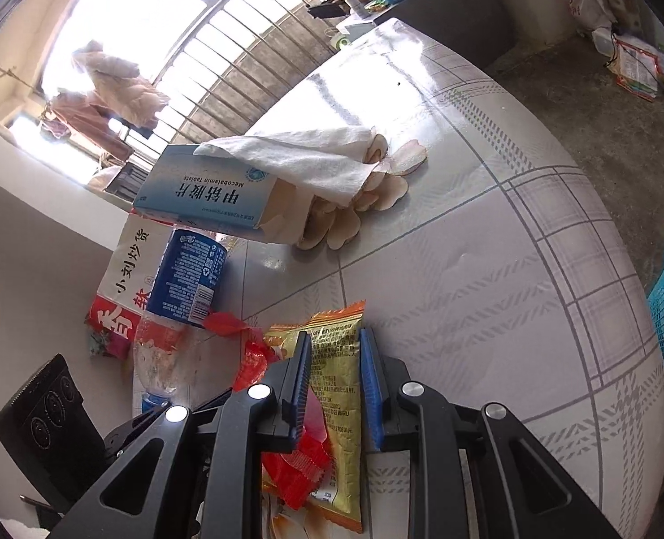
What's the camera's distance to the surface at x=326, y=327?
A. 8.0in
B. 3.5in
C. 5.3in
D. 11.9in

C.

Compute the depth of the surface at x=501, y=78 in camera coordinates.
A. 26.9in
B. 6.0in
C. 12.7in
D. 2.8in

A.

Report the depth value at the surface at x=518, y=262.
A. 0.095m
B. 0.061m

A.

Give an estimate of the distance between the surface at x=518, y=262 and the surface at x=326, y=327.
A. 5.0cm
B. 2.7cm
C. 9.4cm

C.

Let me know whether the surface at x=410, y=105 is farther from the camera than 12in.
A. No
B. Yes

A.

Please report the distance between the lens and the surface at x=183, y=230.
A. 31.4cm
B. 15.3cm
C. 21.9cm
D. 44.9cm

C.

